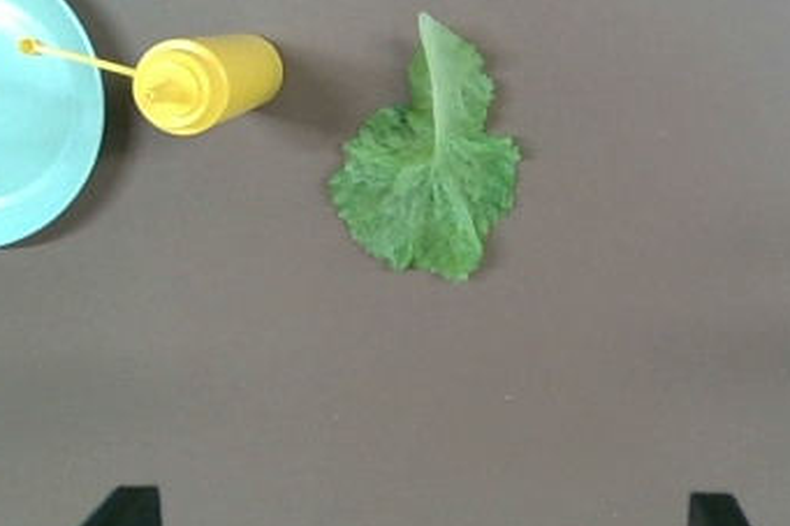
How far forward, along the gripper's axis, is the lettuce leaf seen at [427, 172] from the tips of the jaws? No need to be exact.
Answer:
17 inches
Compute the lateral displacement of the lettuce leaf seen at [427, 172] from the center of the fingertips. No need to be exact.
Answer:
1 inch left
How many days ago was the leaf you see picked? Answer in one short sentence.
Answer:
I can't tell from a photo when the leaf was picked.
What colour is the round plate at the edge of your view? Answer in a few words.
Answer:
Light turquoise blue
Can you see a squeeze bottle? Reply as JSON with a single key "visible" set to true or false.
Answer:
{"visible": true}
